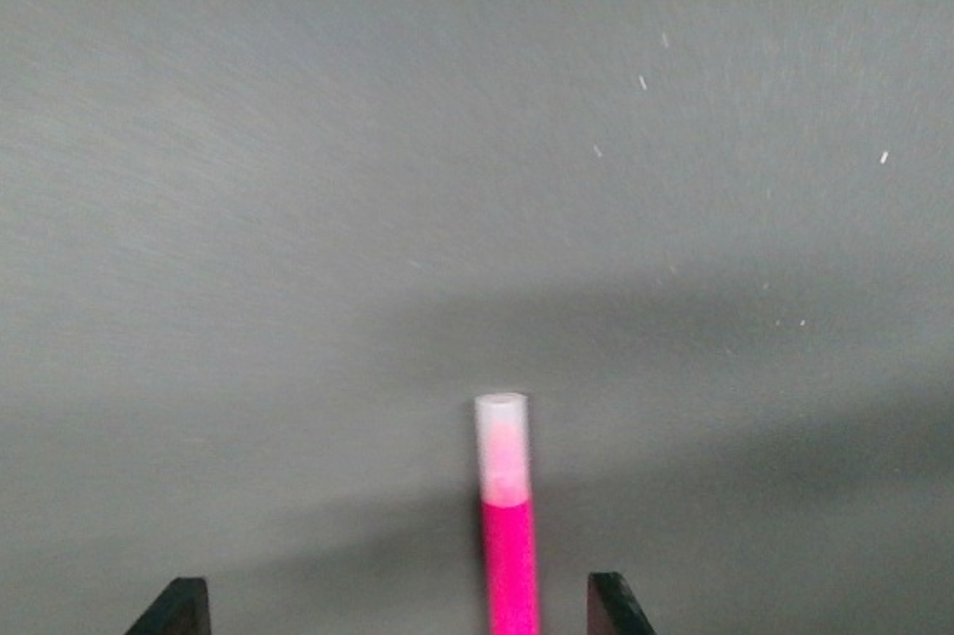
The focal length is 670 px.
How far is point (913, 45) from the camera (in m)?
0.214
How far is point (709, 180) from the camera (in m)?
0.220
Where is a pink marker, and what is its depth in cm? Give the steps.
Location: (501, 412)
Edge pixels: (487, 576), (536, 573)
Size in pixels = sqrt((536 - 487)^2 + (576 - 573)^2) = 49 px
Actual size: about 1.7 cm
Depth = focal length * actual size / size in pixels = 670 * 1.7 / 49 = 23.2 cm
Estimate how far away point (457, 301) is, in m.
0.224
